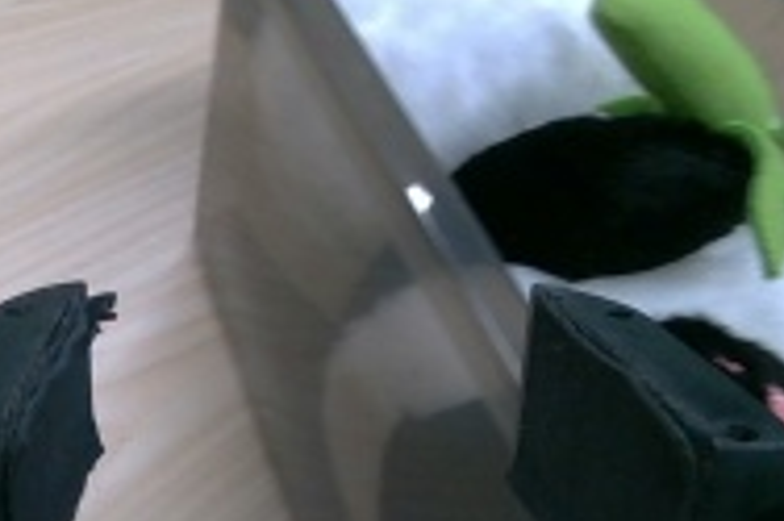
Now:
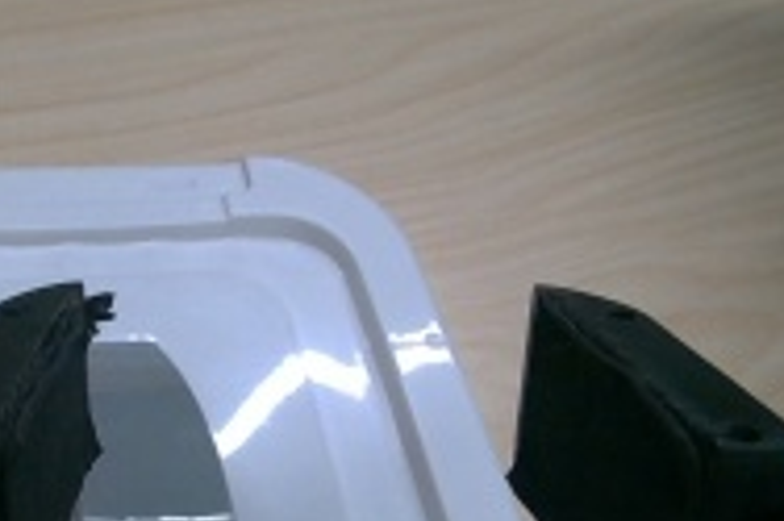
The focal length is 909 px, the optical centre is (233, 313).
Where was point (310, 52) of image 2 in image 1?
out of view
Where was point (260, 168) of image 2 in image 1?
out of view
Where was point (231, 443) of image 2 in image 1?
out of view
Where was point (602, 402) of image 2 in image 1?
on the gripper
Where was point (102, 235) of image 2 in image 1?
out of view
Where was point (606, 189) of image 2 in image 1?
out of view
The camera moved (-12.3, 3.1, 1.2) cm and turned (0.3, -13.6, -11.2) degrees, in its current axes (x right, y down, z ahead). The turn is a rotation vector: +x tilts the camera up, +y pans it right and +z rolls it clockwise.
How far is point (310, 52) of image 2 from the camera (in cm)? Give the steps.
Same point in image 1: out of view, so can't triangulate
Estimated depth ≈ 28.9 cm
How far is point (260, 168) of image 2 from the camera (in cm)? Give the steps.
Same point in image 1: out of view, so can't triangulate
Estimated depth ≈ 23.5 cm
